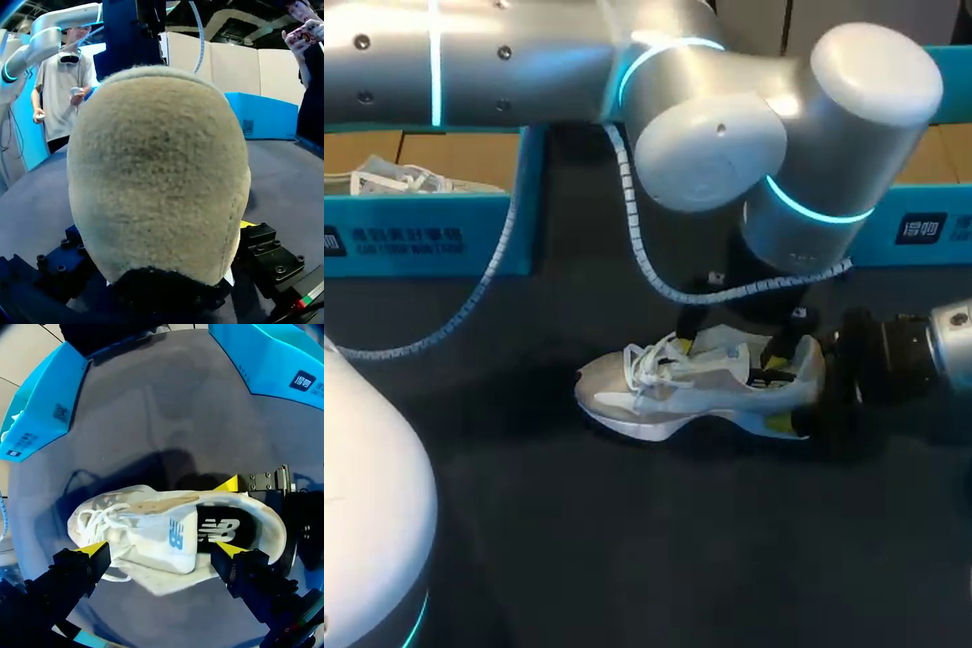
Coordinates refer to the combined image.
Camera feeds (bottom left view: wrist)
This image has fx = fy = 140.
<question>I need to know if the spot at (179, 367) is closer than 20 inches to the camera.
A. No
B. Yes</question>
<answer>B</answer>
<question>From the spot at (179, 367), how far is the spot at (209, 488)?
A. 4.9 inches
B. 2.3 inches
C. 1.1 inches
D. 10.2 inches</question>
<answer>D</answer>
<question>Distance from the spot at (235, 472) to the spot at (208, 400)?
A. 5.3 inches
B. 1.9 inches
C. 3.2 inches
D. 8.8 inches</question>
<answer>A</answer>
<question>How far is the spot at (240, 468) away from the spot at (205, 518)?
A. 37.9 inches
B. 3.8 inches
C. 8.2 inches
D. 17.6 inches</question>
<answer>B</answer>
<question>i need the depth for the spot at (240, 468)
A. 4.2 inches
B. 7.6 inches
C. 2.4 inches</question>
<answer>B</answer>
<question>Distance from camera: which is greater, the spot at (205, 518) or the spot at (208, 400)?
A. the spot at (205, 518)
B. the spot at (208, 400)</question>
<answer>B</answer>
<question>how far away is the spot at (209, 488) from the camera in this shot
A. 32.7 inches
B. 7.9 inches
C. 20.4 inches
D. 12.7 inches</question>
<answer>B</answer>
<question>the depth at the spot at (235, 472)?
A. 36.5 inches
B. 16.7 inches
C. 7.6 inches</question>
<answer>C</answer>
